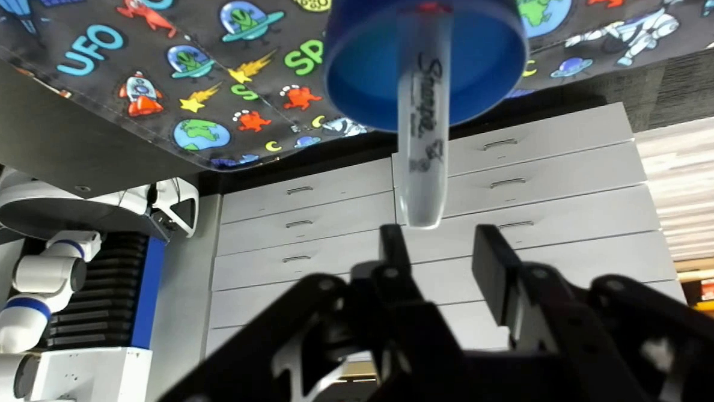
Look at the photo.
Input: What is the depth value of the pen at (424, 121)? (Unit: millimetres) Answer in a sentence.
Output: The pen at (424, 121) appears at a camera distance of 159 mm.
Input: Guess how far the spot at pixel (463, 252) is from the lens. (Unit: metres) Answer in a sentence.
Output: The z-distance from the camera to the spot at pixel (463, 252) is 1.583 m.
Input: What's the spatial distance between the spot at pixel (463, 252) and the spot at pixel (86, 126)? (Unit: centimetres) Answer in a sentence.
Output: Going straight from the spot at pixel (463, 252) to the spot at pixel (86, 126) covers 140.0 cm.
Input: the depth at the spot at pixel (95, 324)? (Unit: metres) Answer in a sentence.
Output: From where the picture was taken, the spot at pixel (95, 324) is about 1.714 m away.
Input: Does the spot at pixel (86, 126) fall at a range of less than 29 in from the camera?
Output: yes
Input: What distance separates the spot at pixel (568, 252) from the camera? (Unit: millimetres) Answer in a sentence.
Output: Along the camera's viewing axis, the spot at pixel (568, 252) is 1428 mm out.
